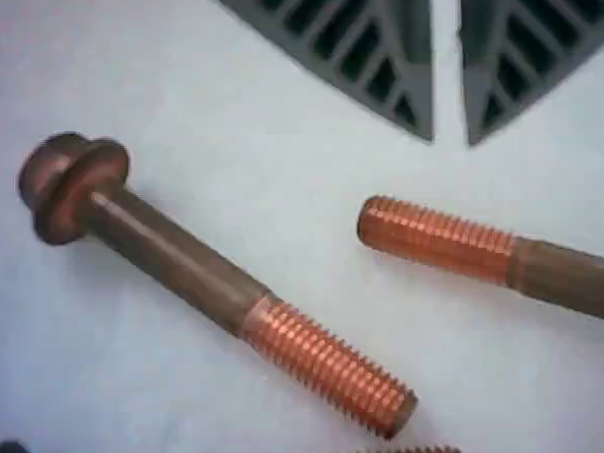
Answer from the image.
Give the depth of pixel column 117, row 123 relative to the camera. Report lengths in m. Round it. 0.18 meters
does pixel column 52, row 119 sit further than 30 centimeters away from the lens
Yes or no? No
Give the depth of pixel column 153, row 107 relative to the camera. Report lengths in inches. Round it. 7 inches
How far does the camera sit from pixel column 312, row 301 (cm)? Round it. 20 centimeters
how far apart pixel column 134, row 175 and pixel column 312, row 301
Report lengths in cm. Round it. 9 centimeters
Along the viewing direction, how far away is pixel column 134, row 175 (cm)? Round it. 18 centimeters
